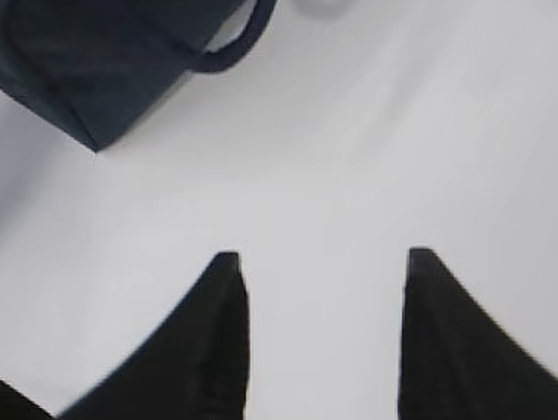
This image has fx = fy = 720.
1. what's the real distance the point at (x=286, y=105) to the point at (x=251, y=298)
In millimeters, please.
130 mm
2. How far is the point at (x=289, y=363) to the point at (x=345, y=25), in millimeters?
229 mm
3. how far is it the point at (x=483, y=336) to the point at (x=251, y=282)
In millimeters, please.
384 mm
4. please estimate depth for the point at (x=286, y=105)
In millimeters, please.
488 mm
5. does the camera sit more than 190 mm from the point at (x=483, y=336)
No
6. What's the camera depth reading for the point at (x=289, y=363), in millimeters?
459 mm
